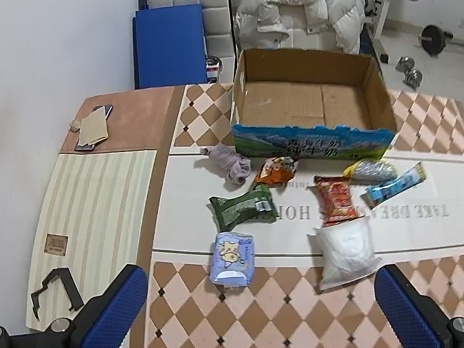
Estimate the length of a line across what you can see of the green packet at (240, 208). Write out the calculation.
Actual size ≈ 11.1 cm
Endpoints: (215, 216), (272, 200)
Size in the image = √((272 - 215)² + (216 - 200)²) = 59 px
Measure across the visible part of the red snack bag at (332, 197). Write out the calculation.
Actual size ≈ 6.0 cm
Endpoints: (321, 201), (350, 193)
Size in the image = √((350 - 321)² + (201 - 193)²) = 30 px
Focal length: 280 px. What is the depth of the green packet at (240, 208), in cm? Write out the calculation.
Depth = focal length × actual size / size in the image = 280 × 11.1 / 59 = 52.7 cm
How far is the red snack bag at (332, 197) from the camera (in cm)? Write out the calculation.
Depth = focal length × actual size / size in the image = 280 × 6.0 / 30 = 56.0 cm
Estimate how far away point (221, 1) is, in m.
0.97
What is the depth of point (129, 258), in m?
0.50
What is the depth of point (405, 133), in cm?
62.9
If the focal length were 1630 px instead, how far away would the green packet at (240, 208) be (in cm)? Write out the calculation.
Depth = focal length × actual size / size in the image = 1630 × 11.1 / 59 = 306.7 cm
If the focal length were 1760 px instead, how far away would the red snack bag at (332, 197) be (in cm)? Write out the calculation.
Depth = focal length × actual size / size in the image = 1760 × 6.0 / 30 = 352.0 cm
